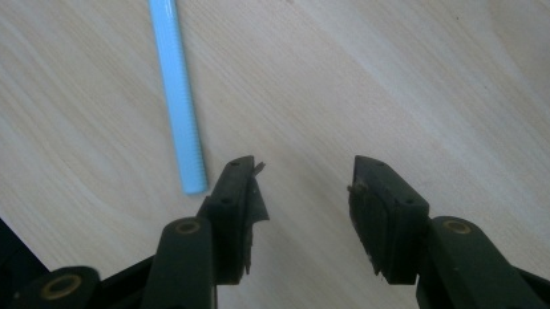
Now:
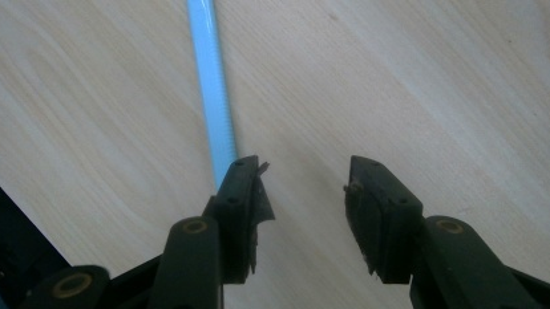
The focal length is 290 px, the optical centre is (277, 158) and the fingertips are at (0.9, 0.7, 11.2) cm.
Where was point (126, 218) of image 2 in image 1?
[92, 205]
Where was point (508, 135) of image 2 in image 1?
[461, 109]
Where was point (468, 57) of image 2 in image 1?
[419, 34]
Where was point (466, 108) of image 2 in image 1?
[420, 83]
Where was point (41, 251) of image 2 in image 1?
[13, 249]
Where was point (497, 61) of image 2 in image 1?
[447, 37]
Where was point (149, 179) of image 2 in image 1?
[114, 165]
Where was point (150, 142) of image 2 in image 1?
[114, 128]
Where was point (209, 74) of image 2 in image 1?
[169, 58]
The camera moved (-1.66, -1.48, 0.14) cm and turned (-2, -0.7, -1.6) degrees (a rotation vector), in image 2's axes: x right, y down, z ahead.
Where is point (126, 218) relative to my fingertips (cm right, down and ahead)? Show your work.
Match in image 1: (92, 205)
Lens distortion: small
Corrected for the turn = (92, 205) rotated by (2, 0.7, 1.6) degrees = (97, 189)
Disparity in x = 97 - 126 = -29 px
Pixels from centre = 97 - 277 = -180 px
Depth = (focal length * move right - pixels from centre * move ahead) / disparity = (290 * (-1.66) - (-180) * 0.14) / (-29) = (-481.4 - (-25.2)) / (-29) = -456.2 / (-29) = 15.7 cm
Right of the camera = (x - centre x) * depth / focal length = (126 - 277) * 15.7 / 290 = -8.2 cm
Down from the camera = (y - centre y) * depth / focal length = (218 - 158) * 15.7 / 290 = 3.2 cm
From the fingertips = (right, down, depth) - fingertips = (-8.2, 3.2, 15.7) - (0.9, 0.7, 11.2) = (-9.1, 2.5, 4.5) cm
Between the fingers? no
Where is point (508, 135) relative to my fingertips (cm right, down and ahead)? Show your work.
Match in image 1: (461, 109)
Lens distortion: small
Corrected for the turn = (461, 109) rotated by (2, 0.7, 1.6) degrees = (469, 103)
Disparity in x = 469 - 508 = -39 px
Pixels from centre = 469 - 277 = 192 px
Depth = (focal length * move right - pixels from centre * move ahead) / disparity = (290 * (-1.66) - 192 * 0.14) / (-39) = (-481.4 - 26.88) / (-39) = -508.28 / (-39) = 13.0 cm
Right of the camera = (x - centre x) * depth / focal length = (508 - 277) * 13.0 / 290 = 10.4 cm
Down from the camera = (y - centre y) * depth / focal length = (135 - 158) * 13.0 / 290 = -1.0 cm
From the fingertips = (right, down, depth) - fingertips = (10.4, -1.0, 13.0) - (0.9, 0.7, 11.2) = (9.5, -1.7, 1.8) cm
Between the fingers? no
